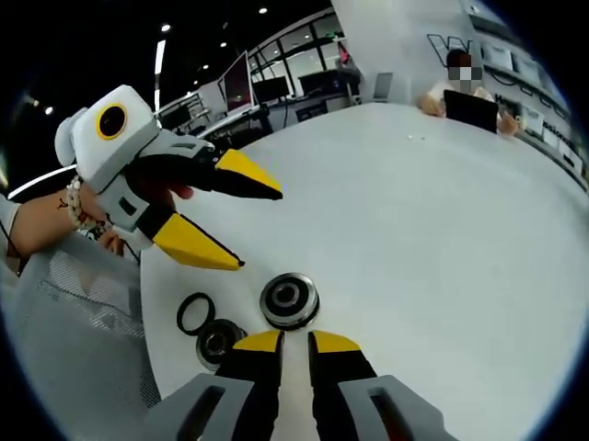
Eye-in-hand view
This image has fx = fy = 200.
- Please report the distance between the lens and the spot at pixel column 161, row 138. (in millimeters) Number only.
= 121
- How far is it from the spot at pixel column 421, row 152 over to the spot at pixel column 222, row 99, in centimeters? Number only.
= 522.8
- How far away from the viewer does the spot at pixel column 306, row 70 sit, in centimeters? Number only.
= 258.9
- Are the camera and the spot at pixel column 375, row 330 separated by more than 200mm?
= no
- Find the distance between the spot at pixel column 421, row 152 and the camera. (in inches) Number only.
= 11.2
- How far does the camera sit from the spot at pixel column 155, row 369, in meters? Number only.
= 0.117
